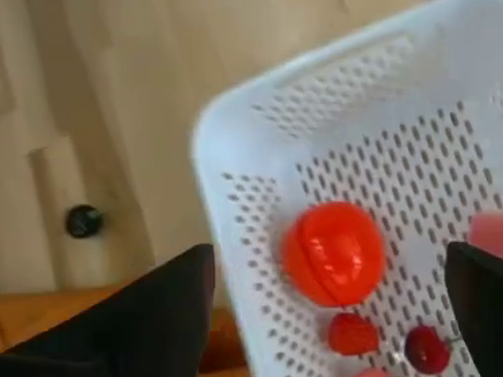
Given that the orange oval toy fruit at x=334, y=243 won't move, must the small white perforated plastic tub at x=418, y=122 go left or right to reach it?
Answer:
Left
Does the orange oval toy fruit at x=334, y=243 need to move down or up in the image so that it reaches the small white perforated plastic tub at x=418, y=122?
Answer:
Up
